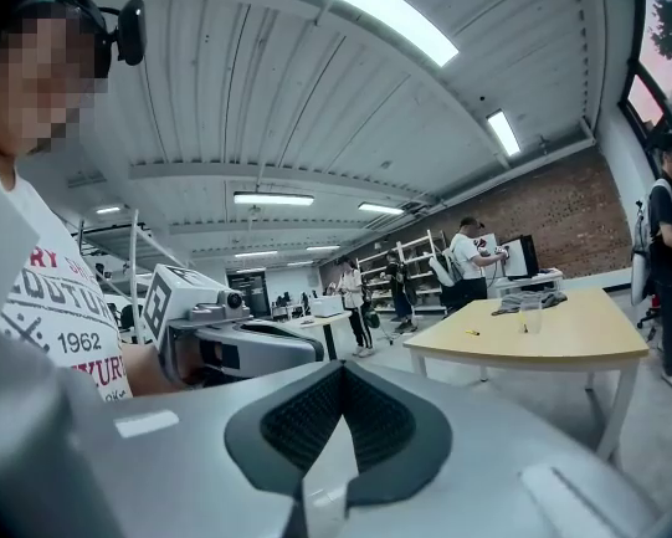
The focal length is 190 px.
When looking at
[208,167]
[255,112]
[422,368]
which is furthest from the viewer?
[208,167]

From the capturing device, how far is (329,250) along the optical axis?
5.85 m

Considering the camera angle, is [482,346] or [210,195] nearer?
[482,346]

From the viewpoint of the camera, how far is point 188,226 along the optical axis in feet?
11.39

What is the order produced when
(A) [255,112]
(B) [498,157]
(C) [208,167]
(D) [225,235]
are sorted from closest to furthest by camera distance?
(A) [255,112], (C) [208,167], (B) [498,157], (D) [225,235]

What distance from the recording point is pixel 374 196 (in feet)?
12.92

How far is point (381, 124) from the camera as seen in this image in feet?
6.44

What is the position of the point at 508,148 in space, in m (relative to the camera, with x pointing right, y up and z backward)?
(2.457, 1.775, -1.820)

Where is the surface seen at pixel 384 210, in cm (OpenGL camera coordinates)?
(100.1, 122.7, -375.7)

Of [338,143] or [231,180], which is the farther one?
[231,180]

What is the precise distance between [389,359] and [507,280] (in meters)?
1.91

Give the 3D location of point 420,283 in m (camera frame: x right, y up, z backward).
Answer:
(2.357, -0.416, -4.944)

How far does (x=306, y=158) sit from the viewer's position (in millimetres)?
2436

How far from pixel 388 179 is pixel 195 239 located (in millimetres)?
4651

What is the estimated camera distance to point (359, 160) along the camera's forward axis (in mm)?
2672

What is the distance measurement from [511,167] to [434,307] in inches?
148.92

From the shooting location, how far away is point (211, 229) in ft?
12.29

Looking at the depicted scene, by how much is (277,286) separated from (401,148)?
195.53 inches

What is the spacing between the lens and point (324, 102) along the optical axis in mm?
1571

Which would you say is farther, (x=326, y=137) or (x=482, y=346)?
(x=326, y=137)

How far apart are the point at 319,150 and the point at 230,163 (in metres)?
1.21

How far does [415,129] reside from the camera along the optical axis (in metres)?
2.06

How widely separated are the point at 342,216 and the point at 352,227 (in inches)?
21.62
